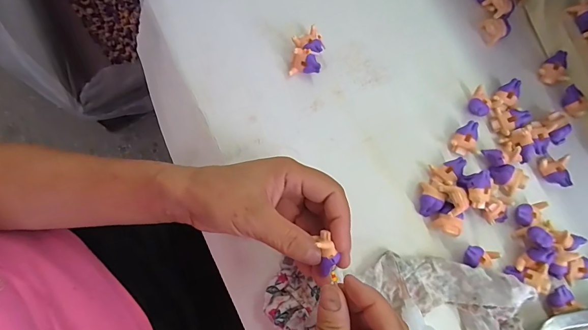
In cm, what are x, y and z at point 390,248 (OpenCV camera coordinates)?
(8.6, 7.4, 30.7)

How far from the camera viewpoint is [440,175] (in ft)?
1.034

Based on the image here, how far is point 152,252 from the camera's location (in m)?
0.352

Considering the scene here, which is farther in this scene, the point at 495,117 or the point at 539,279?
the point at 495,117

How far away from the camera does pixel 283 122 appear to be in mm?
331

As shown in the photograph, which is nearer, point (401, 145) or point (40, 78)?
point (401, 145)

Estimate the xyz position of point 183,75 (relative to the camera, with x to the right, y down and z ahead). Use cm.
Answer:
(-10.6, -8.5, 33.2)

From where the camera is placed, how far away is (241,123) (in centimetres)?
32.6

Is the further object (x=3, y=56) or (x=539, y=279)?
(x=3, y=56)

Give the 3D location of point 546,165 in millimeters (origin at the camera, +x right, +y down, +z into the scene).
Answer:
(231, 0, 318)

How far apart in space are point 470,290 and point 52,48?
1331 mm

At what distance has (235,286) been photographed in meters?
0.305

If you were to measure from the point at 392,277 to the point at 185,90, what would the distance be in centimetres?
25.3

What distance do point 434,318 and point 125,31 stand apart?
1.157m

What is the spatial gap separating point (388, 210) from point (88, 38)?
1.168m

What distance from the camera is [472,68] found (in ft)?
1.167

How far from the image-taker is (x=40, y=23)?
1.108 metres

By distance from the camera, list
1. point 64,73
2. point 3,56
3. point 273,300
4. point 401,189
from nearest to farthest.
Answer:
1. point 273,300
2. point 401,189
3. point 3,56
4. point 64,73

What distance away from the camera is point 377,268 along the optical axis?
11.56 inches

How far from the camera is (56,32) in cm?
111.3

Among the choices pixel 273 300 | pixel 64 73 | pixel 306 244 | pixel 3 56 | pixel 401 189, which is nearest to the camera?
pixel 306 244

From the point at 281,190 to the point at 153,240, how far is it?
17.1 cm

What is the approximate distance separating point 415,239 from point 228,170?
177mm
